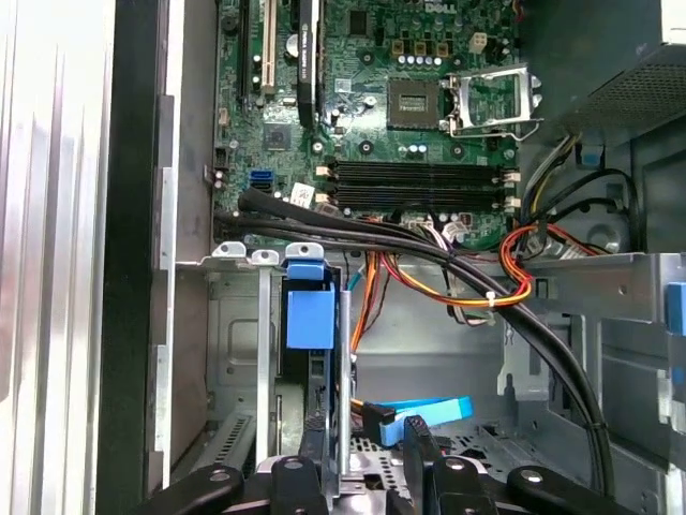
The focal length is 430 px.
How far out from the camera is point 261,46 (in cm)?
33.6

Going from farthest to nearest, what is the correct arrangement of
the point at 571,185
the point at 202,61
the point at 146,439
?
the point at 571,185, the point at 202,61, the point at 146,439

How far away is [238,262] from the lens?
0.209 m

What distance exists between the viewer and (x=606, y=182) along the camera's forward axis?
359mm

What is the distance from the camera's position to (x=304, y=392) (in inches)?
7.71

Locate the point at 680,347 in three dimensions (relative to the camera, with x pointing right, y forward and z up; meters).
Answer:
(0.149, 0.185, -0.037)

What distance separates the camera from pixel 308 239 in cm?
26.1

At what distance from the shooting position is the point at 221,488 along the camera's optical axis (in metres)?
0.099

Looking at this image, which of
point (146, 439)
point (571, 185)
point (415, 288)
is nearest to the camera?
point (146, 439)

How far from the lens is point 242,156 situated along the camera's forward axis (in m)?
0.334

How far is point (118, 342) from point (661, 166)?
1.289 feet

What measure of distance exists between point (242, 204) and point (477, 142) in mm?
195

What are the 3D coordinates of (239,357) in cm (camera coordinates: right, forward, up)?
(-8.3, 34.0, -7.6)

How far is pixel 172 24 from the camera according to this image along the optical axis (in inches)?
7.31

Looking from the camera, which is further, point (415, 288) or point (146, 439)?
point (415, 288)

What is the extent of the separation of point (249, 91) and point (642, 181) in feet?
1.088

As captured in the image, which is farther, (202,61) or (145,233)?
(202,61)

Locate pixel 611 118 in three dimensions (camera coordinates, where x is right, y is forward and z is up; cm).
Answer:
(19.4, 30.4, 10.4)

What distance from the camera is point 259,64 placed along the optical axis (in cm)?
33.4

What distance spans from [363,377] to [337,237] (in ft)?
0.454

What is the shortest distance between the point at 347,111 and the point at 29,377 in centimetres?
33.3

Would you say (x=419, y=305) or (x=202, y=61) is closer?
(x=202, y=61)

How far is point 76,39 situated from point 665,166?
1.600 feet
